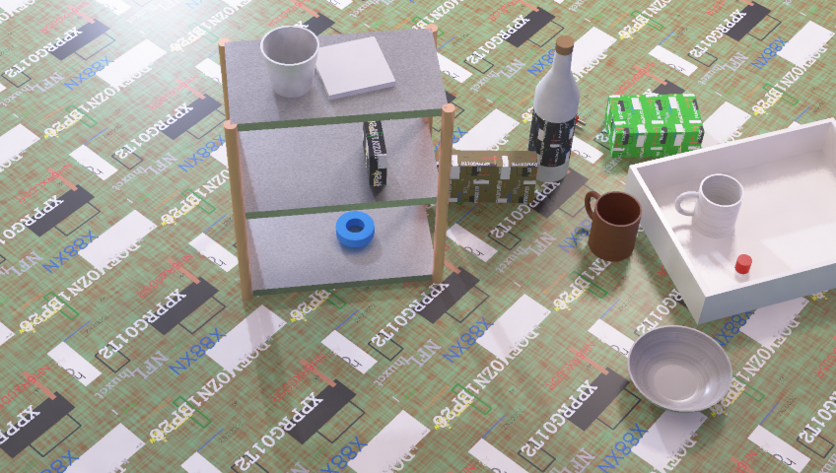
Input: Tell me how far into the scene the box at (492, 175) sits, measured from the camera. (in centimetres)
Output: 247cm
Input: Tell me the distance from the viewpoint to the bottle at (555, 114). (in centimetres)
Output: 243cm
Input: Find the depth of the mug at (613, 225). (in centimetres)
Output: 238cm
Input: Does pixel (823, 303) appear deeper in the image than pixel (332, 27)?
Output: No
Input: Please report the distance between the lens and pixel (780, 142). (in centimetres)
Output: 257cm
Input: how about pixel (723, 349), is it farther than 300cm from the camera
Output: No
